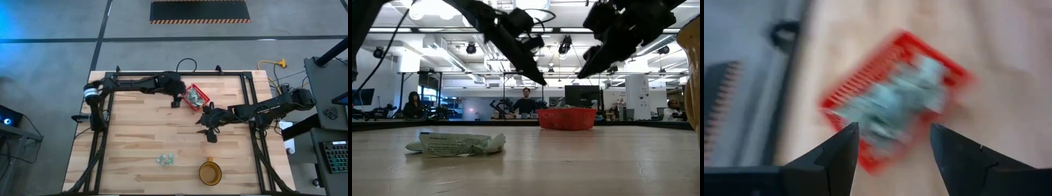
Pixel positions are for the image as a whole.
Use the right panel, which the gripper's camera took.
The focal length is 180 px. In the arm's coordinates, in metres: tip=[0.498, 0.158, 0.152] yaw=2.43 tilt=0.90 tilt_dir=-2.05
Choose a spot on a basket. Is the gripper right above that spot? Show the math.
Basket: pixel (894, 103)
Spot straight below the gripper: (917, 164)
Error right in the picture ≈ -0.012 m
Error up in the picture ≈ 0.052 m
Picture right, in the arm's axes = (cos(yaw), sin(yaw)) = (cos(2.43), sin(2.43)) = (-0.757, 0.653)
Picture up, in the arm's axes = (-sin(yaw), cos(yaw)) = (-0.653, -0.757)
Move = error right × picture right + error up × picture up = -0.012 × (-0.757, 0.653) + 0.052 × (-0.653, -0.757) = (-0.025, -0.047) m
New position = tip + move = (0.498, 0.158) + (-0.025, -0.047) = (0.473, 0.111) m
Distance to move = √((-0.025)² + (-0.047)²) = 0.053 m
Lined up (within 0.02 m)? 0.053 ≥ 0.02, so no
